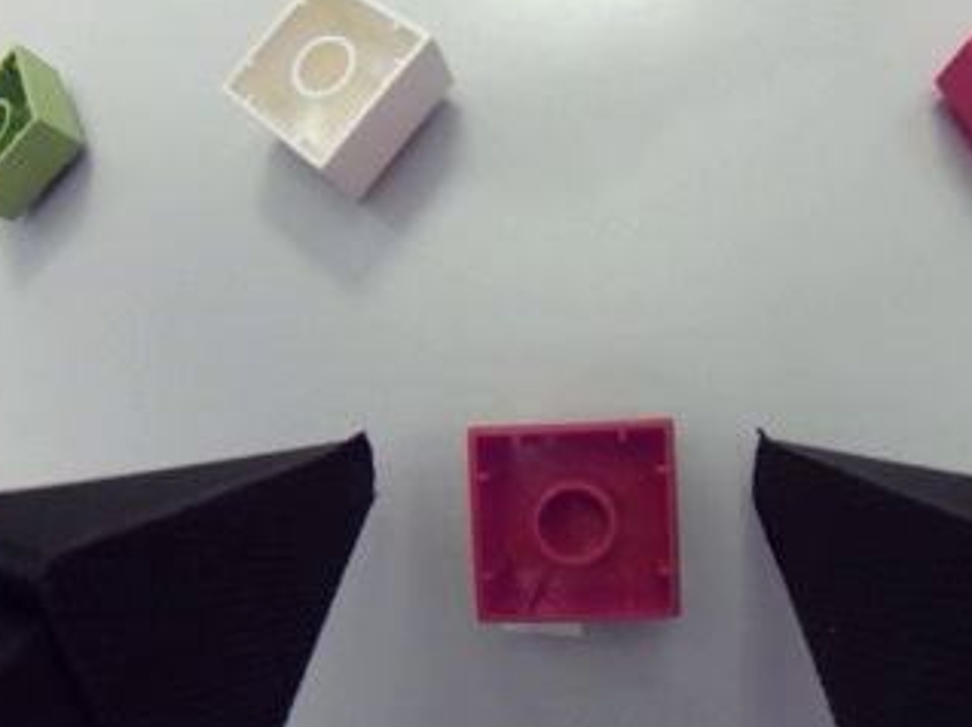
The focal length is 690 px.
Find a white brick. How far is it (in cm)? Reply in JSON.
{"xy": [337, 77], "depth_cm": 12.1}
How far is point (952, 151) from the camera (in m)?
0.129
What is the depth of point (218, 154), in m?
0.143
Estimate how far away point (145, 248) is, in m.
0.140
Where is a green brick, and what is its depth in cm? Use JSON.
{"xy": [13, 126], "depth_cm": 13.2}
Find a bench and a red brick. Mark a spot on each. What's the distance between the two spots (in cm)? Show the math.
Bench: at (774, 236), depth ≈ 12.9 cm
Red brick: at (573, 520), depth ≈ 10.5 cm
Difference across the image ≈ 6.1 cm
Depth difference = 12.9 - 10.5 = 2.4 cm
Total distance = √(difference across the image² + depth difference²) = √(6.1² + 2.4²) = 6.6 cm
